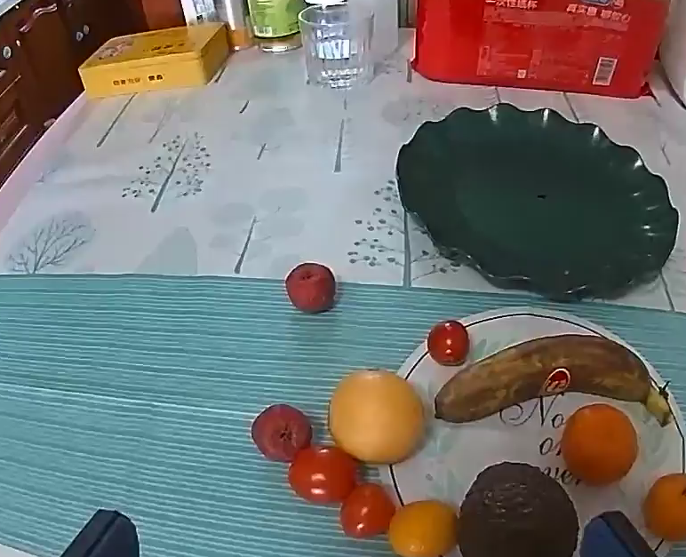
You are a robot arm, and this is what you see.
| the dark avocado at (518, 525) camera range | 0.228 m |
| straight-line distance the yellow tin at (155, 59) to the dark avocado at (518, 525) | 0.633 m |
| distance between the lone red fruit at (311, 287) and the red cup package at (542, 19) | 0.397 m |
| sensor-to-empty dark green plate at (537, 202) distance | 0.437 m |
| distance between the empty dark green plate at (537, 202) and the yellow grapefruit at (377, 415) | 0.257 m |
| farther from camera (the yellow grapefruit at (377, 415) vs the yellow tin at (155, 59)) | The yellow tin |
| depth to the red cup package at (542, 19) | 0.511 m |
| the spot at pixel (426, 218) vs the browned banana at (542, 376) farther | The spot at pixel (426, 218) |
